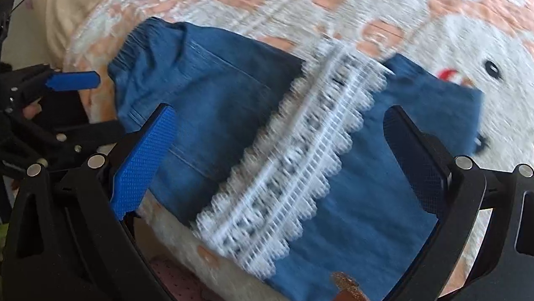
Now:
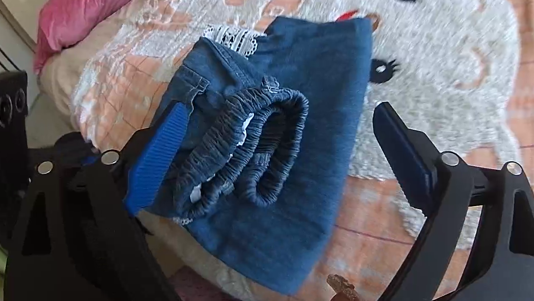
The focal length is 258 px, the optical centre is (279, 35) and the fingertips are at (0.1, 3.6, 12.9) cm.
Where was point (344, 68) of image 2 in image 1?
[459, 135]
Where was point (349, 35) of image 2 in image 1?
[467, 103]
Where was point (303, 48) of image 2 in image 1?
[426, 101]
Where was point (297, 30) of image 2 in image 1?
[425, 81]
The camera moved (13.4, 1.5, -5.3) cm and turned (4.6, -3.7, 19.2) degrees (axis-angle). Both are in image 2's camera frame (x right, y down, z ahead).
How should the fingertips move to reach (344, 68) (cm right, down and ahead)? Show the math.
Match in image 1: (459, 135)
Lens distortion: too large to triangulate
Estimated depth ≈ 20.2 cm
Right of the camera ≈ 5.2 cm
Down from the camera ≈ 2.7 cm
From the fingertips = (right, down, depth) − fingertips = (5.2, 2.7, 20.2) − (0.1, 3.6, 12.9) = (5.1, -0.9, 7.3) cm
Between the fingers? no
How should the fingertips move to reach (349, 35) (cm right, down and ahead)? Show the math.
Match in image 1: (467, 103)
Lens distortion: too large to triangulate
Estimated depth ≈ 21.6 cm
Right of the camera = (x − centre x) × depth / focal length = (349 − 279) × 21.6 / 258 = 5.9 cm
Down from the camera = (y − centre y) × depth / focal length = (35 − 35) × 21.6 / 258 = 0.0 cm
From the fingertips = (right, down, depth) − fingertips = (5.9, 0.0, 21.6) − (0.1, 3.6, 12.9) = (5.8, -3.6, 8.7) cm
Between the fingers? no
